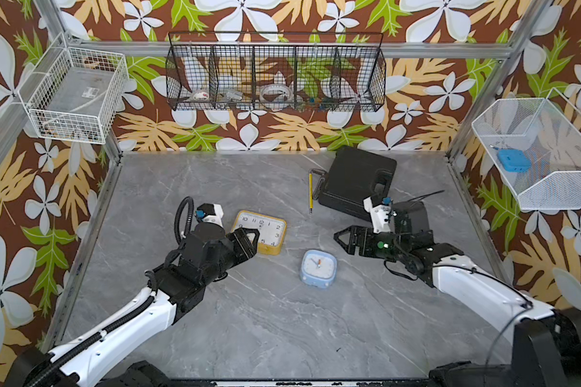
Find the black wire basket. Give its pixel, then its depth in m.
(318, 72), 0.982 m
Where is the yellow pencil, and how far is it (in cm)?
(311, 180), 115.0 cm
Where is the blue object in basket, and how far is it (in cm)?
(516, 161), 84.5 cm
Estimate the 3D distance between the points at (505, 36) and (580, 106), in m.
0.298
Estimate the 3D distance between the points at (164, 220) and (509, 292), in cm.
86.1
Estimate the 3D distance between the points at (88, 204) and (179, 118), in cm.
39.4
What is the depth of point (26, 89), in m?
0.793
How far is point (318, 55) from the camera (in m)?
0.950
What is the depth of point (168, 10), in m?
0.880
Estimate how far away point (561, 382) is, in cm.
42.1
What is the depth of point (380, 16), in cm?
89.5
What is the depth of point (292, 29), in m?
0.918
